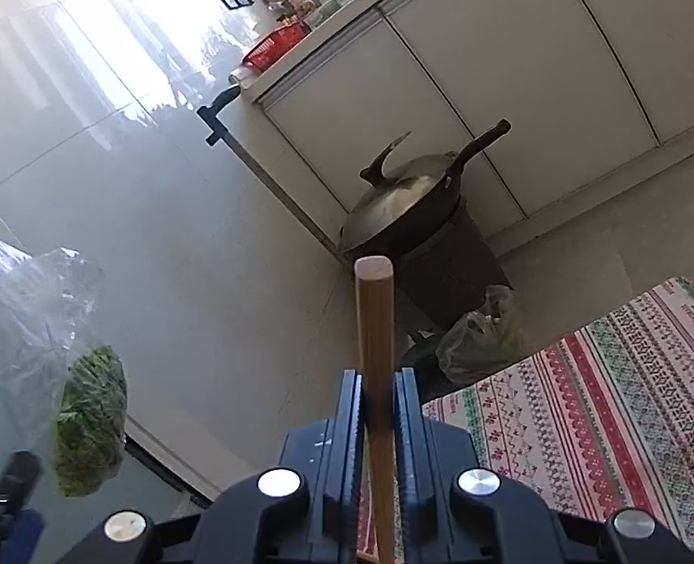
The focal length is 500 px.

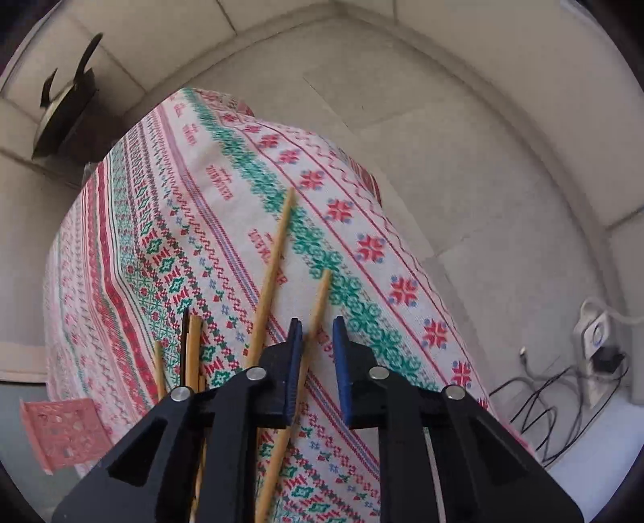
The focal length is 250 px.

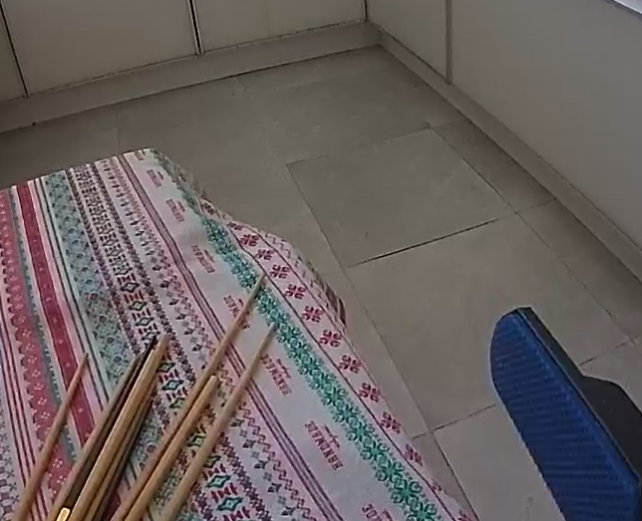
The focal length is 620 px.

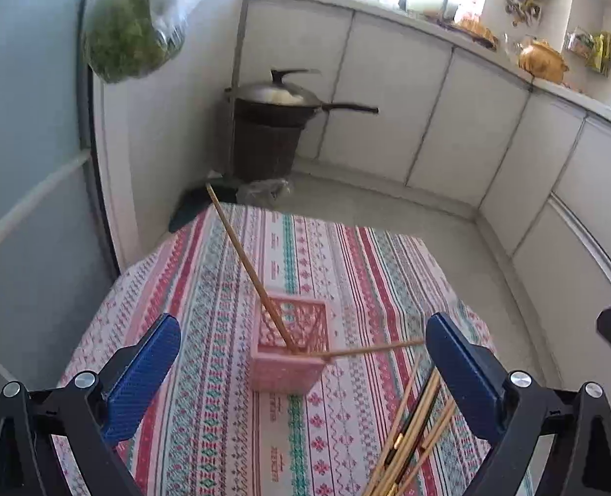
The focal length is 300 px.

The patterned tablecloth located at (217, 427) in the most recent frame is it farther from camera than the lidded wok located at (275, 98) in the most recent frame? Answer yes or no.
no
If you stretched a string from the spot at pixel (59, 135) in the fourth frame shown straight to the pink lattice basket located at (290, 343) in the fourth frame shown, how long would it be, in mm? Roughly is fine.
~348 mm
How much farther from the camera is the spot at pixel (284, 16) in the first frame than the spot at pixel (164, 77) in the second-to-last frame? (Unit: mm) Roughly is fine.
243 mm
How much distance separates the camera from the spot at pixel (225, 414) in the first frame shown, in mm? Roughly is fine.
~765 mm
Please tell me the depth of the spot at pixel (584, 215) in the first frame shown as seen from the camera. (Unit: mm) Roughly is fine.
~1190 mm
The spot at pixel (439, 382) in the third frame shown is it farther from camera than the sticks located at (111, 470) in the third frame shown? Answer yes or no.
yes
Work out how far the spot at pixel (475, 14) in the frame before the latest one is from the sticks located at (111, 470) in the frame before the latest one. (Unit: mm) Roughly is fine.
~870 mm
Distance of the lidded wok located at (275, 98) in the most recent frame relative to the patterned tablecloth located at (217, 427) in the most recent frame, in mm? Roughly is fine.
~838 mm
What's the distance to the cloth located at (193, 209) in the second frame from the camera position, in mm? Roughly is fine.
~158 mm
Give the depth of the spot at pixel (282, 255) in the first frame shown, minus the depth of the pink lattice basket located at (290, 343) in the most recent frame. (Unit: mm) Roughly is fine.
761 mm
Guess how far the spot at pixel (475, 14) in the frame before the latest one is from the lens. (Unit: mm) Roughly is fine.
~931 mm
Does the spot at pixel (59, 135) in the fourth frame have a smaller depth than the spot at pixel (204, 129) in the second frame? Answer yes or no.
no
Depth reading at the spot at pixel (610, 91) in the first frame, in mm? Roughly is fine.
~980 mm
